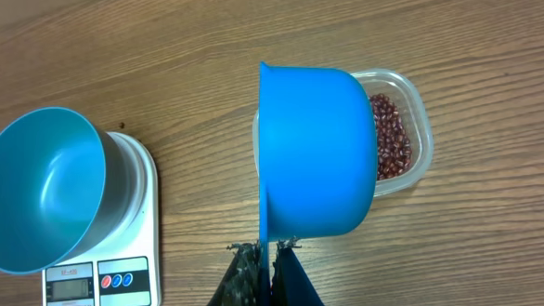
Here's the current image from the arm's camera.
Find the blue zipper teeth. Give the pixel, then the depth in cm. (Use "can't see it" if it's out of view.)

can't see it

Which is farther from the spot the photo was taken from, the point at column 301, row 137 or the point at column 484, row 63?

the point at column 484, row 63

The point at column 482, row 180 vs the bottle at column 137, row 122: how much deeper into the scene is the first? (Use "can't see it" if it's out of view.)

can't see it

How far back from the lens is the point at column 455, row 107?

approximately 32.7cm

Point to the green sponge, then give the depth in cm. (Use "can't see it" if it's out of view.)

can't see it

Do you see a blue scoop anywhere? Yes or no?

yes

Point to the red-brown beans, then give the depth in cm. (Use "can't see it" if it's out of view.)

column 393, row 142, 29.3cm

